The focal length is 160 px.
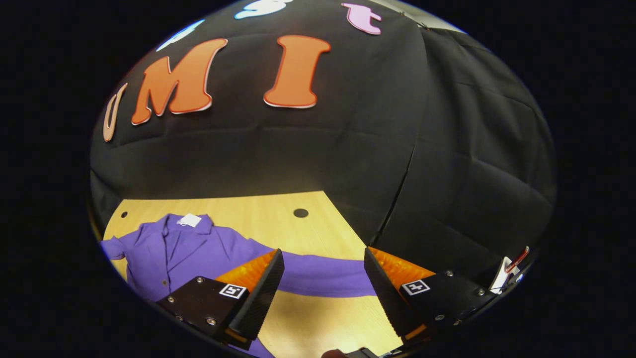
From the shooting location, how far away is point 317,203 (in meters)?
0.612

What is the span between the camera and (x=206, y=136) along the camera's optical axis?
0.376m

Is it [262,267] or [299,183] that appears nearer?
[262,267]

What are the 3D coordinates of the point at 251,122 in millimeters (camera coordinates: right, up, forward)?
(-197, 201, 404)

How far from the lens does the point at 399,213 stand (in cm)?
73.0

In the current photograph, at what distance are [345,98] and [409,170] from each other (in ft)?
1.515

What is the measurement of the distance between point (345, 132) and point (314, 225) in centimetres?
36.9

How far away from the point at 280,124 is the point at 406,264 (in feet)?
1.561

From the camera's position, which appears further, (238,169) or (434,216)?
(434,216)

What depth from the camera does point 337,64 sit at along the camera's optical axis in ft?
1.159

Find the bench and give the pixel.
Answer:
[308,318]

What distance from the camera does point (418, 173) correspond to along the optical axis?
616mm

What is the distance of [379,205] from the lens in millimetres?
742

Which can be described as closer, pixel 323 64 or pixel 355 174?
pixel 323 64

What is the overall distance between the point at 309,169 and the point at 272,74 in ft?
1.303

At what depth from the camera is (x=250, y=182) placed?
0.547 metres

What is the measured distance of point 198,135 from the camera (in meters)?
0.361

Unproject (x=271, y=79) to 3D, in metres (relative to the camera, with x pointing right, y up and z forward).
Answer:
(-0.131, 0.322, 0.335)
